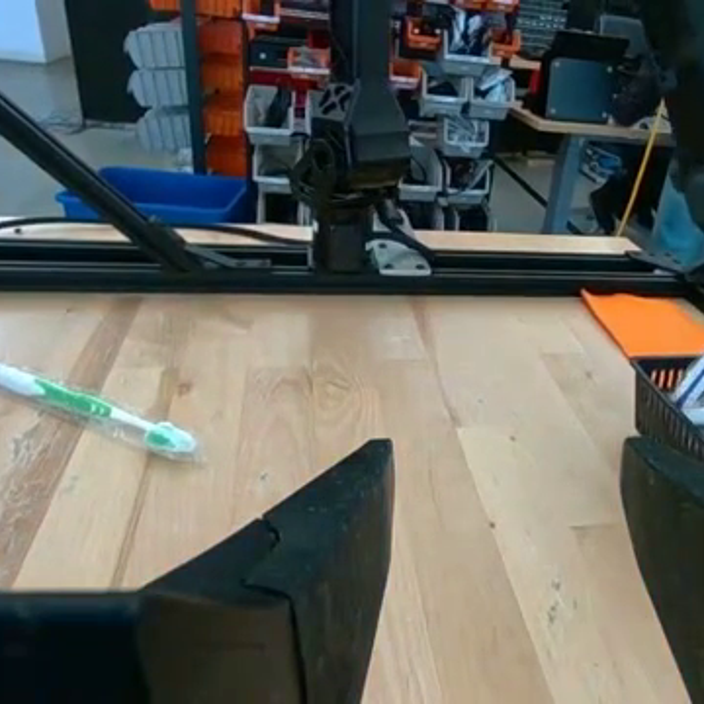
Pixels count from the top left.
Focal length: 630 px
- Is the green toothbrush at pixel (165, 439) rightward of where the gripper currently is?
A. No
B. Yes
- A
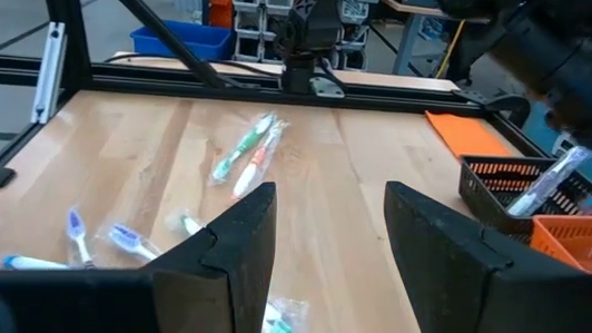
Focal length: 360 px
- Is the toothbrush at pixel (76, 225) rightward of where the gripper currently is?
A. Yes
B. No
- B
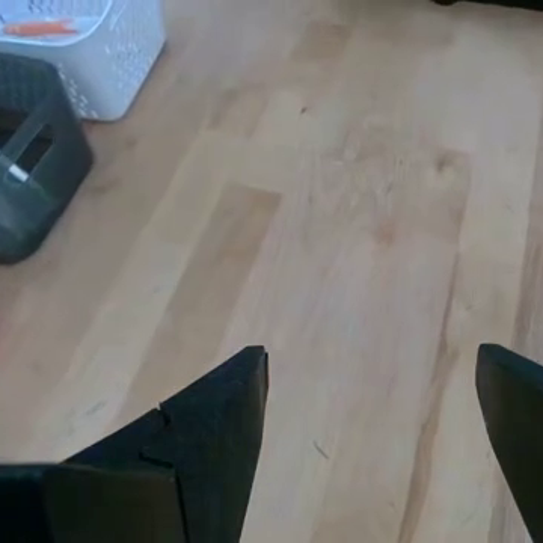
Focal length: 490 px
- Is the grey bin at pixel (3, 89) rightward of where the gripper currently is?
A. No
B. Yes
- A
